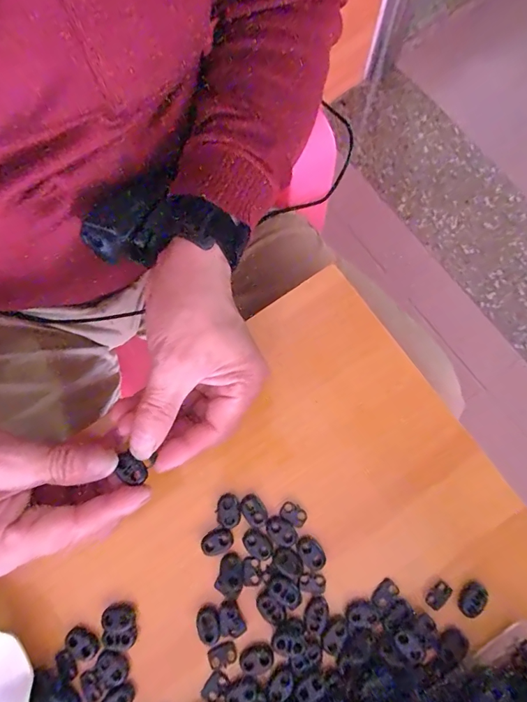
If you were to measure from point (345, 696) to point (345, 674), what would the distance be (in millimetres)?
11

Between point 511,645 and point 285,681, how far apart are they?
141mm

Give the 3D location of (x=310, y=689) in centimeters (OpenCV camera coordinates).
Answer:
(2.9, 21.3, 24.8)

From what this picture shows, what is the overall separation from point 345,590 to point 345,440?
0.341 feet

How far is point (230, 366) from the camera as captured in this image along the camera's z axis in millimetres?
240

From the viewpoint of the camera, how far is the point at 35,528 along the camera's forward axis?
0.211 meters

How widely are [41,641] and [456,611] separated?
268mm

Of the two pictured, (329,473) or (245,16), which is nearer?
(245,16)

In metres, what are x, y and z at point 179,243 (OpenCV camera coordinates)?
(-0.049, -0.062, 0.237)

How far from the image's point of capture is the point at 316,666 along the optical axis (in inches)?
9.97

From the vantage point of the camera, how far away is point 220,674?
0.256m

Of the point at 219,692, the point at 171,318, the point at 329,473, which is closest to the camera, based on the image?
the point at 171,318

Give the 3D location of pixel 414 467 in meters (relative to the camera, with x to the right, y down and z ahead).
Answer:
(0.111, 0.087, 0.297)

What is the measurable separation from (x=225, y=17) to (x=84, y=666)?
1.367ft

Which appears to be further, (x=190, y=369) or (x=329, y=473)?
(x=329, y=473)

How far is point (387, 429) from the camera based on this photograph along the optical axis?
31.2cm

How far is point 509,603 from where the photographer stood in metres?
0.256

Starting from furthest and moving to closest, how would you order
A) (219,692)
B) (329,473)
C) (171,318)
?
(329,473) → (219,692) → (171,318)

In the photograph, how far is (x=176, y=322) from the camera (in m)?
0.223

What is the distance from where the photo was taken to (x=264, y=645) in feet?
0.843

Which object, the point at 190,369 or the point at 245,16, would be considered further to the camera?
the point at 245,16

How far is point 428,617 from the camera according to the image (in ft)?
0.858

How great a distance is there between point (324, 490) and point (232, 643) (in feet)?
0.389
